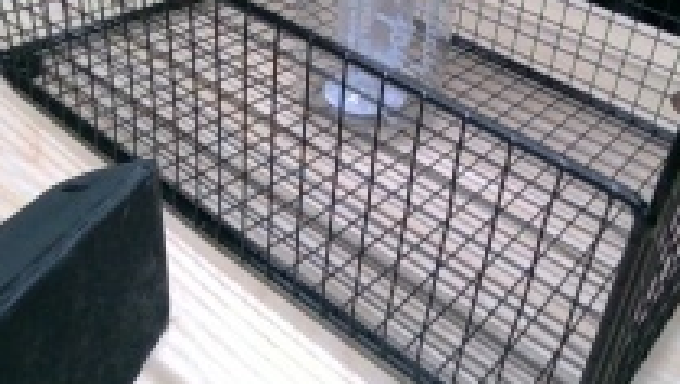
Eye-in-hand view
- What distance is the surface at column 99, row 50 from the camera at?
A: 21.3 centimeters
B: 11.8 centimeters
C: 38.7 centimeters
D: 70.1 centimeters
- C
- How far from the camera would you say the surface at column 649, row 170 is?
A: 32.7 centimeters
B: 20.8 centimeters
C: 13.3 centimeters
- A
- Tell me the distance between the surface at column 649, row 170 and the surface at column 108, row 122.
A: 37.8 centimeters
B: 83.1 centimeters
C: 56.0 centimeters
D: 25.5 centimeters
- D
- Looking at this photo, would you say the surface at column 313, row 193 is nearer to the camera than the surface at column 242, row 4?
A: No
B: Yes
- A
